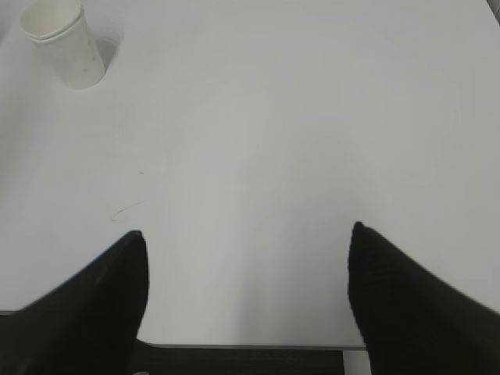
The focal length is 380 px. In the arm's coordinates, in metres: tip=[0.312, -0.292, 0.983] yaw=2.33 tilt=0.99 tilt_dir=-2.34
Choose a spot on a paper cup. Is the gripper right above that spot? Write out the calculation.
Paper cup: at (63, 44)
Spot straight below the gripper: (264, 352)
Error right in the image ≈ -0.205 m
Error up in the image ≈ 0.303 m
Image right, in the arm's axes = (cos(yaw), sin(yaw)) = (cos(2.33), sin(2.33)) = (-0.688, 0.725)
Image up, in the arm's axes = (-sin(yaw), cos(yaw)) = (-0.725, -0.688)
Move = error right * image right + error up * image up = -0.205 * (-0.688, 0.725) + 0.303 * (-0.725, -0.688) = (-0.079, -0.357) m
New position = tip + move = (0.312, -0.292) + (-0.079, -0.357) = (0.233, -0.649) m
Length of the move = sqrt((-0.079)^2 + (-0.357)^2) = 0.366 m
Lined up (within 0.02 m)? 0.366 >= 0.02, so no
